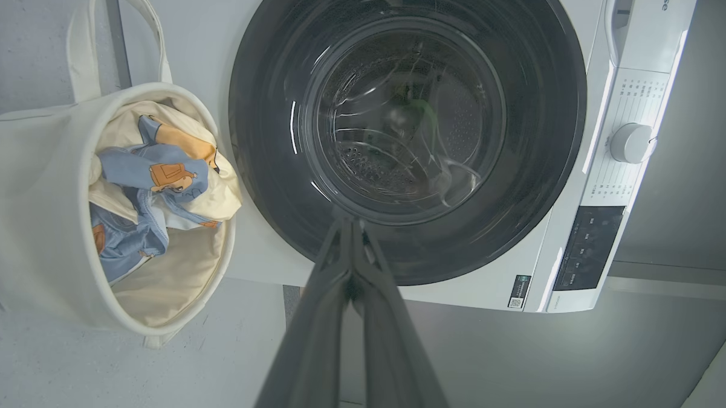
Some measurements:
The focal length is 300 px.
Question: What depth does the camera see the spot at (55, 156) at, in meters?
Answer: Depth: 0.24 meters.

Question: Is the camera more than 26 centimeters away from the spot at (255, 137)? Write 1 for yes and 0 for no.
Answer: 1

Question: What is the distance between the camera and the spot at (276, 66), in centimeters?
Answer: Depth: 40 centimeters.

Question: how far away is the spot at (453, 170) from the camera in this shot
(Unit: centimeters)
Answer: Roughly 46 centimeters from the viewpoint.

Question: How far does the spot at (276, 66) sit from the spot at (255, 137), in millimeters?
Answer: Best guess: 103 millimeters.

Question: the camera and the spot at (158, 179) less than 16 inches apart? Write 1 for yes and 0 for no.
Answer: 1

